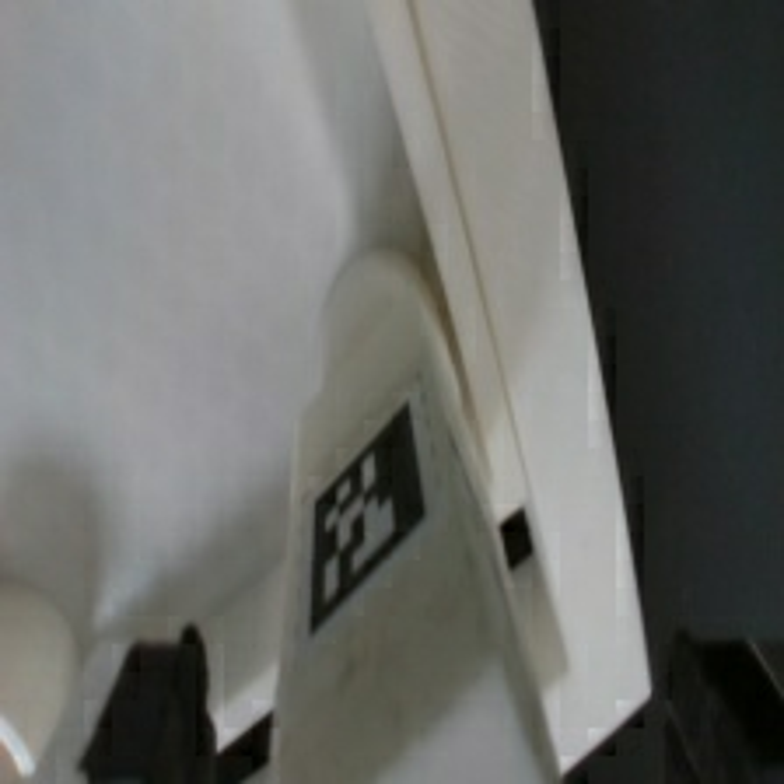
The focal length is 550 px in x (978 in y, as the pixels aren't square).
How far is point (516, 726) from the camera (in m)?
0.062
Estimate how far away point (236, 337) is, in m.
0.147
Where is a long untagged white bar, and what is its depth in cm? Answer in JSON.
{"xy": [467, 78], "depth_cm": 11.2}
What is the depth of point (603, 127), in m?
0.148
